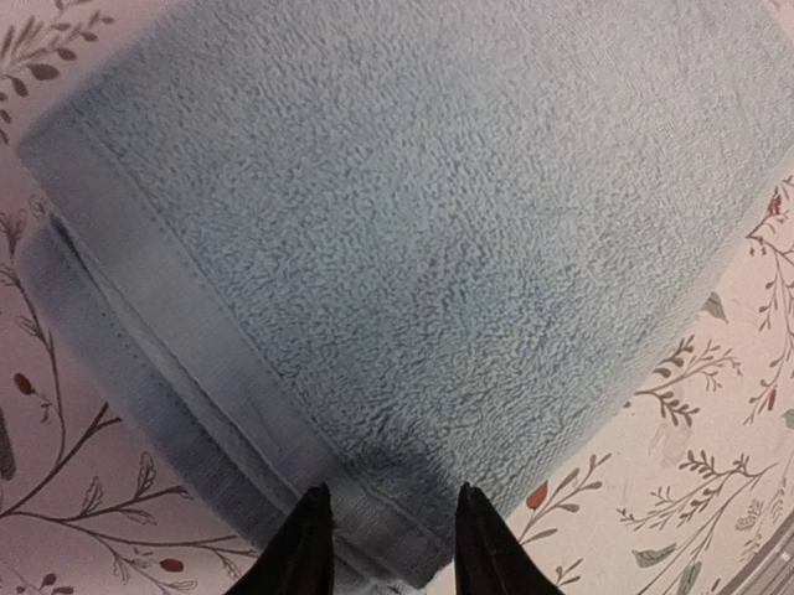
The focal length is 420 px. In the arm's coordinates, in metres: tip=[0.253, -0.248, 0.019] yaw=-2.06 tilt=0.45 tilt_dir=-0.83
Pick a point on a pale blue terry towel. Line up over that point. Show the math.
Pale blue terry towel: at (376, 248)
Going straight down, the gripper lands at: (392, 499)
Gap right in the image ~ -0.003 m
Gap up in the image ~ 0.062 m
Image right, in the arm's axes = (cos(yaw), sin(yaw)) = (cos(-2.06), sin(-2.06)) = (-0.470, -0.883)
Image up, in the arm's axes = (-sin(yaw), cos(yaw)) = (0.883, -0.470)
Move = gap right * image right + gap up * image up = -0.003 * (-0.470, -0.883) + 0.062 * (0.883, -0.470) = (0.056, -0.026) m
Target = tip + move = (0.253, -0.248) + (0.056, -0.026) = (0.309, -0.274) m
Length of the move = sqrt(0.056**2 + (-0.026)**2) = 0.062 m
Lined up already (within 0.02 m)? 0.062 >= 0.02, so no
